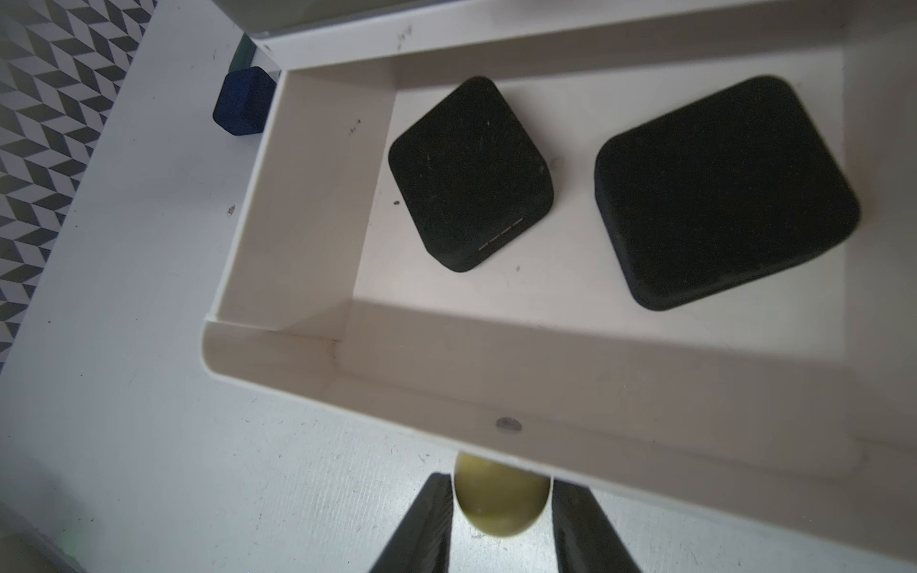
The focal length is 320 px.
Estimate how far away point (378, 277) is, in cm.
15.5
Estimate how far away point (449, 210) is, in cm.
13.1
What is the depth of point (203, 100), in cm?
37.9
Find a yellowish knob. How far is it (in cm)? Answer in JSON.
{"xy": [499, 511], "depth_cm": 8.0}
